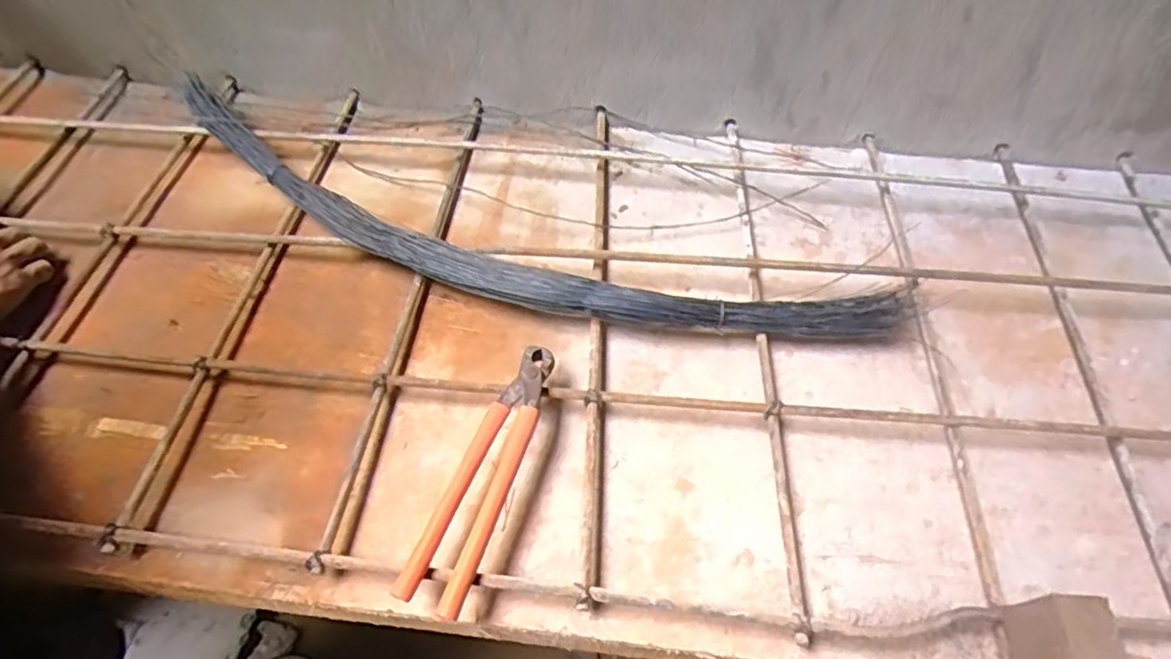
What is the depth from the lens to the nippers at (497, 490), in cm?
49.6
